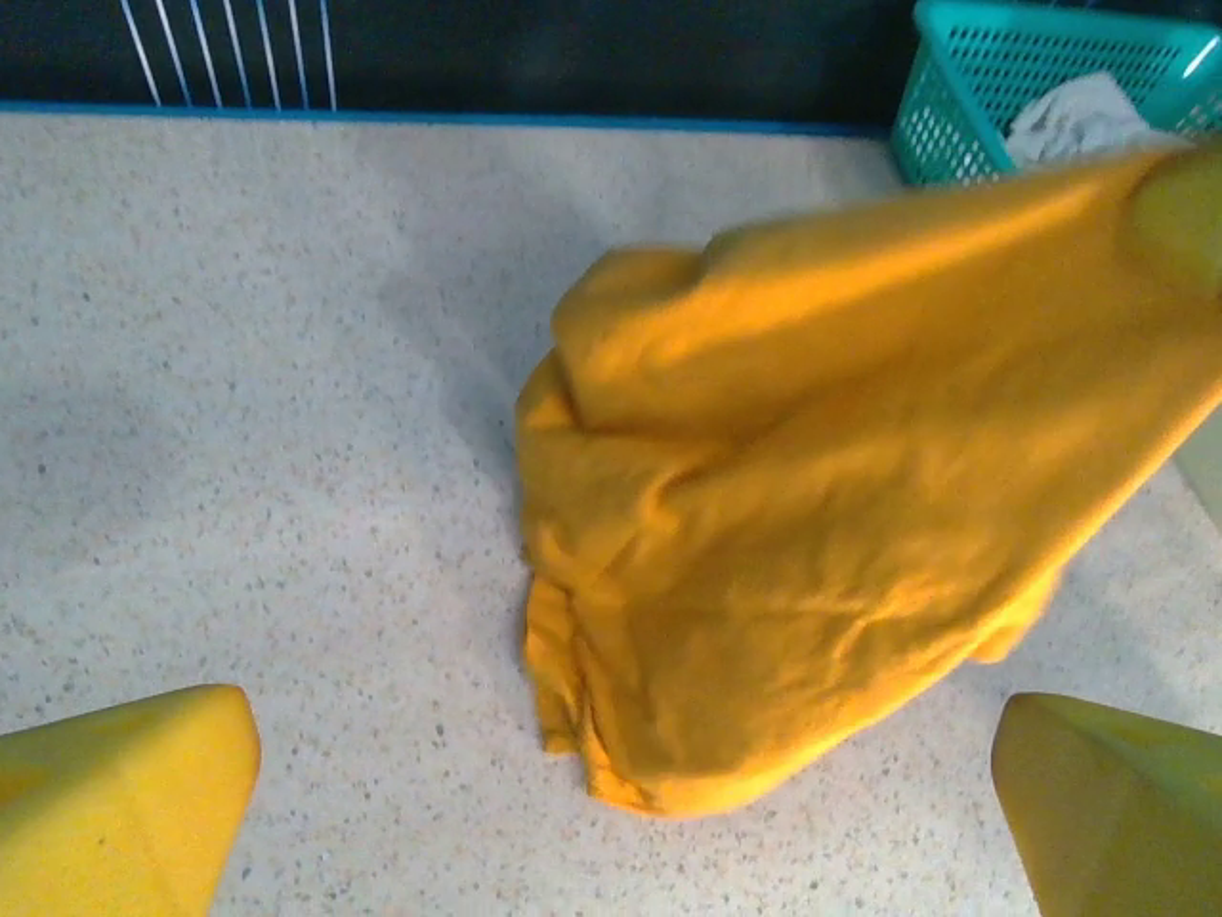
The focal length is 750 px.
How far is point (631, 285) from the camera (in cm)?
29.4
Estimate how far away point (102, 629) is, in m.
0.335
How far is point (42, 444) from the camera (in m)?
0.365
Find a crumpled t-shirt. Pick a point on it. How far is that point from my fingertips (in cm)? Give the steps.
Where the fingertips would meet: at (621, 730), depth ≈ 9.3 cm
Crumpled t-shirt: at (821, 554), depth ≈ 27.2 cm
Ahead = object depth - fingertip depth = 27.2 - 9.3 = 17.9 cm
Right of the fingertips ≈ 7.6 cm
Down from the fingertips ≈ 0.1 cm
Total distance = √(ahead² + right² + down²) = √(17.9² + 7.6² + 0.1²) = 19.4 cm
